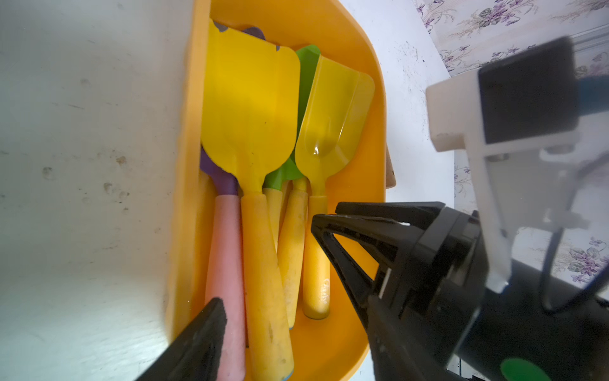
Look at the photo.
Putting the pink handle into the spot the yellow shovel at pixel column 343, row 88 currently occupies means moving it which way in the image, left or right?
right

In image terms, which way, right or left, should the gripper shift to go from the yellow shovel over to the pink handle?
left

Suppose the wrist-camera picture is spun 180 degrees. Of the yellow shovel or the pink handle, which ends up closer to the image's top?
the pink handle

